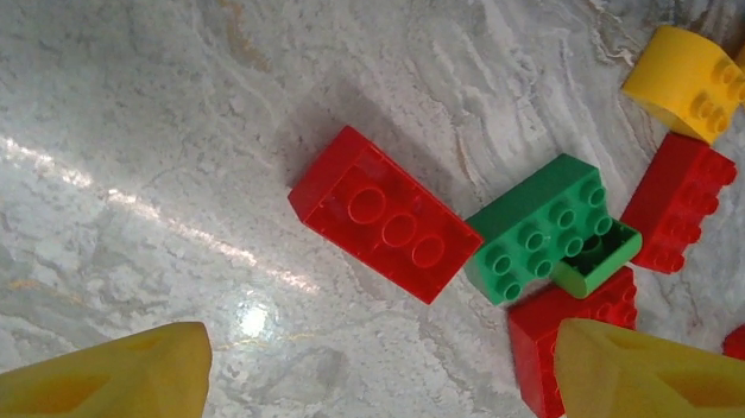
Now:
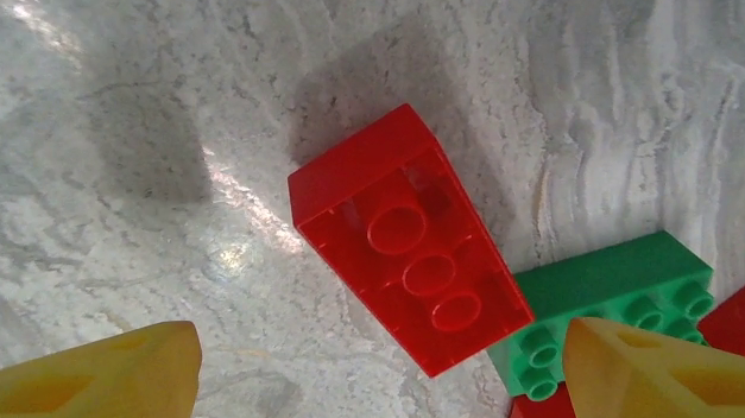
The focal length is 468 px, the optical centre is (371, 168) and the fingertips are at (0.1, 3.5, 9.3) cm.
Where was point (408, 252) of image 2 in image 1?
[379, 218]
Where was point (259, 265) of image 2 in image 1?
[286, 267]
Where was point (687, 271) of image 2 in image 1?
[582, 175]
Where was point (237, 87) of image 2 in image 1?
[237, 149]
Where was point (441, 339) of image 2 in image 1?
[425, 273]
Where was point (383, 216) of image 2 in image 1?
[354, 199]
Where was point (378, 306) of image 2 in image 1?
[373, 261]
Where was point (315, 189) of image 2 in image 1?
[307, 197]
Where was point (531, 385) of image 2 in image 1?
[504, 290]
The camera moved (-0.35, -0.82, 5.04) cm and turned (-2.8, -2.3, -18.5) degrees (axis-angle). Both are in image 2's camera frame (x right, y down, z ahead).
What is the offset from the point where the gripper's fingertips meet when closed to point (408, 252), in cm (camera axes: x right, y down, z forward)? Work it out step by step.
Match in image 1: (379, 218)
Lens distortion: small
With the camera's turn undone = (379, 218) rotated by (2.8, 2.3, 18.5) degrees = (385, 198)
Shift in y = 198 − 252 = -54 px
Pixels from centre = 198 − 168 = 30 px
Depth = (focal length × move down − pixels from centre × move ahead) ÷ shift = (468 × (-0.82) − 30 × 5.04) ÷ (-54) = (-383.76 − 151.2) ÷ (-54) = -534.96 ÷ (-54) = 9.9 cm
Right of the camera = (x − centre x) × depth ÷ focal length = (408 − 371) × 9.9 ÷ 468 = 0.8 cm
Down from the camera = (y − centre y) × depth ÷ focal length = (252 − 168) × 9.9 ÷ 468 = 1.8 cm
From the fingertips = (right, down, depth) − fingertips = (0.8, 1.8, 9.9) − (0.1, 3.5, 9.3) = (0.7, -1.7, 0.6) cm
Between the fingers? maybe
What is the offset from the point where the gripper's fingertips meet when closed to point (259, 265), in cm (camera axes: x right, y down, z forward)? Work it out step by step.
Match in image 1: (286, 267)
Lens distortion: small
With the camera's turn undone = (286, 267) rotated by (2.8, 2.3, 18.5) degrees = (283, 215)
Shift in y = 215 − 265 = -50 px
Pixels from centre = 215 − 168 = 47 px
Depth = (focal length × move down − pixels from centre × move ahead) ÷ shift = (468 × (-0.82) − 47 × 5.04) ÷ (-50) = (-383.76 − 236.88) ÷ (-50) = -620.64 ÷ (-50) = 12.4 cm
Right of the camera = (x − centre x) × depth ÷ focal length = (259 − 371) × 12.4 ÷ 468 = -3.0 cm
Down from the camera = (y − centre y) × depth ÷ focal length = (265 − 168) × 12.4 ÷ 468 = 2.6 cm
From the fingertips = (right, down, depth) − fingertips = (-3.0, 2.6, 12.4) − (0.1, 3.5, 9.3) = (-3.1, -0.9, 3.1) cm
Between the fingers? no
